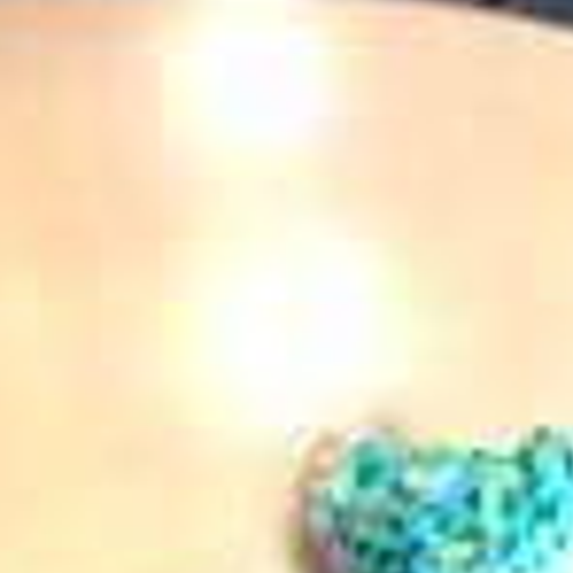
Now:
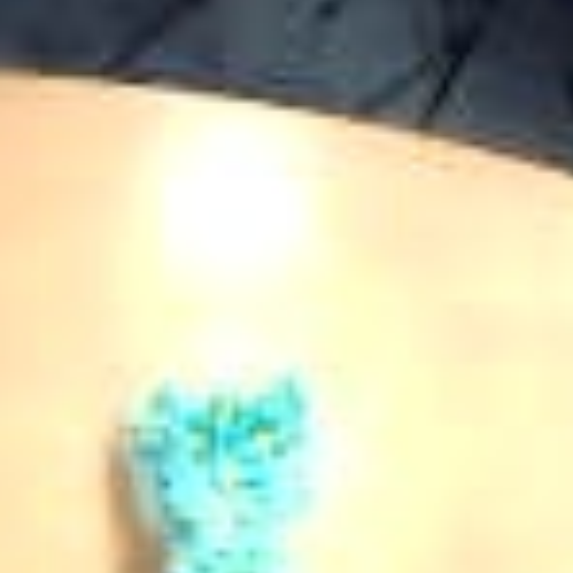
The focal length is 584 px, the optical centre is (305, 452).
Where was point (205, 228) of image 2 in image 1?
[386, 185]
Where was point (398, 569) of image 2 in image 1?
out of view
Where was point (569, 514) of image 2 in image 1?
out of view
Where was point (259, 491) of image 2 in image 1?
out of view
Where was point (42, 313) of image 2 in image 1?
[181, 347]
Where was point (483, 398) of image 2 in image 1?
out of view
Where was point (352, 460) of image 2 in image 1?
hidden
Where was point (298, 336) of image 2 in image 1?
[505, 325]
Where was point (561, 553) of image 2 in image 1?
out of view
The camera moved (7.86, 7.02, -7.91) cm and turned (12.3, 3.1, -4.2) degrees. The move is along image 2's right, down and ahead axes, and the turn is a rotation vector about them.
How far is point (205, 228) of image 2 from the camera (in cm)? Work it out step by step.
Match in image 1: (386, 185)
Lens distortion: too large to triangulate
Depth by eye ≈ 30.3 cm
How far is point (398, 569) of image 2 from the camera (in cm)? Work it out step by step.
Match in image 1: out of view, so can't triangulate
Depth by eye ≈ 36.6 cm
